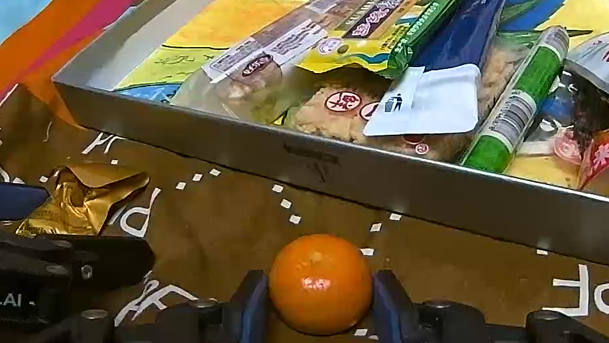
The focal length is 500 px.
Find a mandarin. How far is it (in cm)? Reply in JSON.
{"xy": [320, 283], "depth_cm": 13.2}
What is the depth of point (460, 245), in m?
0.173
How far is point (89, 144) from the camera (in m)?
0.259
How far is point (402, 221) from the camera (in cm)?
18.7
